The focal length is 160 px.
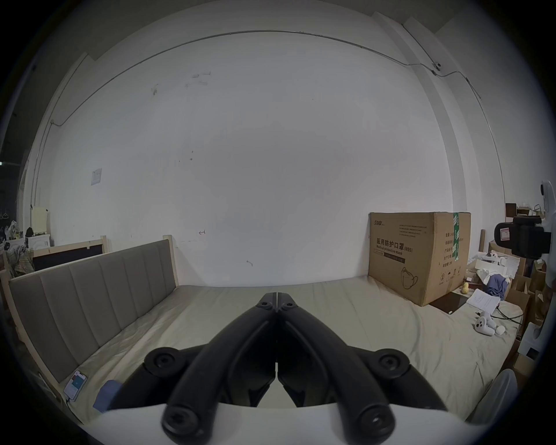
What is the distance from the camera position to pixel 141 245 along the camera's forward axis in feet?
2.356

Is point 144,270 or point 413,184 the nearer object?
point 144,270

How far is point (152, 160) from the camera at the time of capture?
3.368 feet

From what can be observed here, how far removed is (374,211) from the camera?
1.159 m

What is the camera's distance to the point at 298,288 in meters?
1.035

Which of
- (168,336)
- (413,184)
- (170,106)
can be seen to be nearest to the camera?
(168,336)

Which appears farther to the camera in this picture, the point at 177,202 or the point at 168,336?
the point at 177,202

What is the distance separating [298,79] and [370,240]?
4.911ft

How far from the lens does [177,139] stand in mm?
1038

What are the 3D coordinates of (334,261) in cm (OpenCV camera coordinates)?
(41.5, 28.1, 115.4)

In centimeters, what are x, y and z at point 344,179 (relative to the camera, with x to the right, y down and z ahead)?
(49.0, -32.4, 113.2)

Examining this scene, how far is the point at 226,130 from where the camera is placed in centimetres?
106.2

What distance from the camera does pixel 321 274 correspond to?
1150mm

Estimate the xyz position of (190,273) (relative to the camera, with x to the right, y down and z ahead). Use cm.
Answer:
(-65.6, 37.5, 108.3)

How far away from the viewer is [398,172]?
3.782 feet

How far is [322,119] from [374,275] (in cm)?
127.3

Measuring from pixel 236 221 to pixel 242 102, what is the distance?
0.942 metres

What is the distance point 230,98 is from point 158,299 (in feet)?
5.064

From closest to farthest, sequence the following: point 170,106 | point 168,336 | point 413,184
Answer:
point 168,336 → point 170,106 → point 413,184

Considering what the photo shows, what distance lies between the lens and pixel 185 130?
3.408 feet

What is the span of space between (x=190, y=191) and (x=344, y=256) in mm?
1231

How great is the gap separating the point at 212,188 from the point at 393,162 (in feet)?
4.925

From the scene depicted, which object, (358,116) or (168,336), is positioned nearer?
(168,336)
